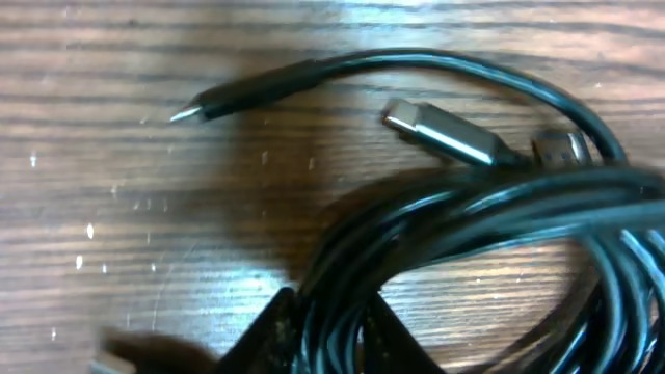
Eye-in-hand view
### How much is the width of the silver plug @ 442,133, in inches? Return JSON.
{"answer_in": 0.4}

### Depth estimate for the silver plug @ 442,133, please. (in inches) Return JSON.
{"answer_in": 3.7}

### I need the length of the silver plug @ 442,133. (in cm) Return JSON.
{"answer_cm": 3.9}

